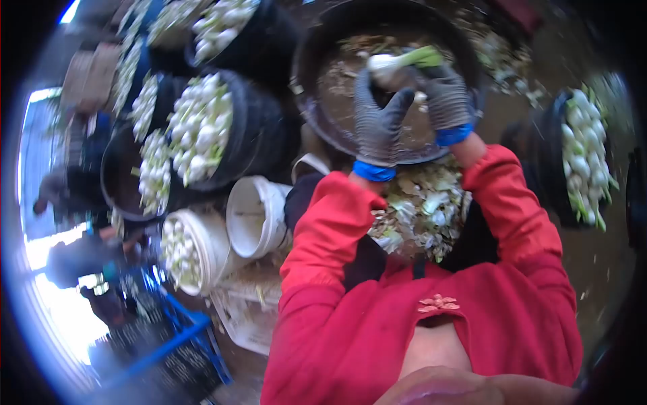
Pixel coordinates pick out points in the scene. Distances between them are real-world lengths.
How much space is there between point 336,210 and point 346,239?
0.04 meters

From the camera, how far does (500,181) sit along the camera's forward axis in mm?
205

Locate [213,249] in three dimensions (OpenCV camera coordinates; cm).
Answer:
(-39.4, 17.3, 64.5)

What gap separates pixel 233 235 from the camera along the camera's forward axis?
0.72m

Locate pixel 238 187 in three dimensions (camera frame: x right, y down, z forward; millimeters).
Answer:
(-311, -47, 699)

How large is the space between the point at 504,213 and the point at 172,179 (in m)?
0.89

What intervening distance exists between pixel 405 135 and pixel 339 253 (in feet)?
1.57

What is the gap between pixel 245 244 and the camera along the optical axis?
731 millimetres

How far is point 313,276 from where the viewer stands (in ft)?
0.89

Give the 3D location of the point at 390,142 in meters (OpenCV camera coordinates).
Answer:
(0.083, -0.074, 0.251)

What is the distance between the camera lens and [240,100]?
0.44 metres

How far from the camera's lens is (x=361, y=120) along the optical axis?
0.874 feet

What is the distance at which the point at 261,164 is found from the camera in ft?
2.16

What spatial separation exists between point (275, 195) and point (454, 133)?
511 millimetres

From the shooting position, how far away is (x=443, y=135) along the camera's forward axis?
0.823ft

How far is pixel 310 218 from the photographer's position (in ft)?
1.01

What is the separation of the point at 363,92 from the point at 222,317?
1082 millimetres
